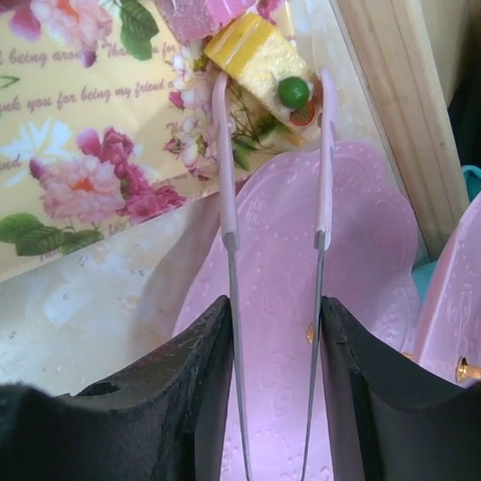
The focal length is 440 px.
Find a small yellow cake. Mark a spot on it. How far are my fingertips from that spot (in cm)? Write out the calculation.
Where the fingertips would meet: pixel (279, 303), depth ≈ 14.9 cm
Small yellow cake: pixel (251, 49), depth ≈ 18.4 cm
Forward = object depth - fingertip depth = 18.4 - 14.9 = 3.5 cm
Right of the fingertips ≈ -1.3 cm
Down from the fingertips ≈ -10.3 cm
Distance = √(forward² + right² + down²) = √(3.5² + (-1.3)² + (-10.3)²) = 11.0 cm
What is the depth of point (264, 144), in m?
0.230
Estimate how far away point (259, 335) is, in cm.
26.2
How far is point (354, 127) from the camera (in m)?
0.322
